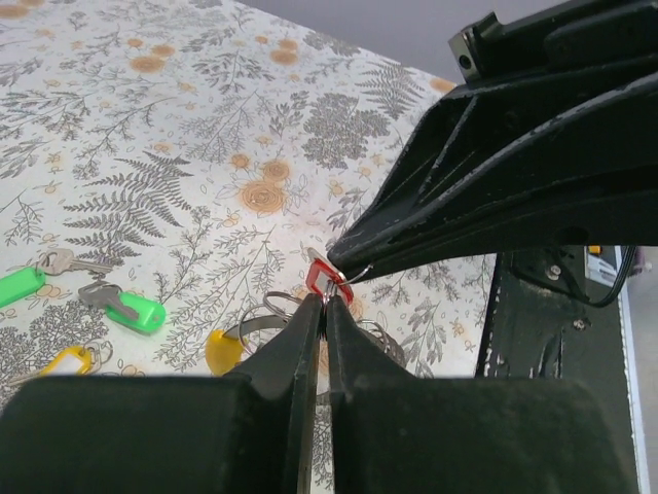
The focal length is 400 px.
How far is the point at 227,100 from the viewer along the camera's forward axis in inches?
18.73

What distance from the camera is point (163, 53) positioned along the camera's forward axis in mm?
516

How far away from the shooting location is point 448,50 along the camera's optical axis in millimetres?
620

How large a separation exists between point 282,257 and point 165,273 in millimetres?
96

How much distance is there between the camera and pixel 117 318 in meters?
0.284

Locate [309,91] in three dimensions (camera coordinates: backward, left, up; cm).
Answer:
(-52.1, 2.8, 21.0)

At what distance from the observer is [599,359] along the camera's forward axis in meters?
0.337

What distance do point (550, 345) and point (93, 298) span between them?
0.366 m

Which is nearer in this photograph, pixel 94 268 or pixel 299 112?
pixel 94 268

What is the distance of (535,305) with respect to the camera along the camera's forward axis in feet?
1.193

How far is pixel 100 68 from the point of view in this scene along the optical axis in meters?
0.471

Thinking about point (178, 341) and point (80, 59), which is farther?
point (80, 59)

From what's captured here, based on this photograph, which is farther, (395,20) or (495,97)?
(395,20)

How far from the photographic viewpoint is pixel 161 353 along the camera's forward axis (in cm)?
28.0

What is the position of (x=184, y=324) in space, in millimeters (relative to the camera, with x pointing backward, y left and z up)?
(-296, 109, -54)

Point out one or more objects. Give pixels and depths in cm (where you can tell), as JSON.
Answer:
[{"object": "red-tagged key", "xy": [328, 276], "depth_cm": 15.0}, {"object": "thin silvery keyring", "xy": [360, 275]}]

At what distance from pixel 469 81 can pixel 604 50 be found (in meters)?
0.056
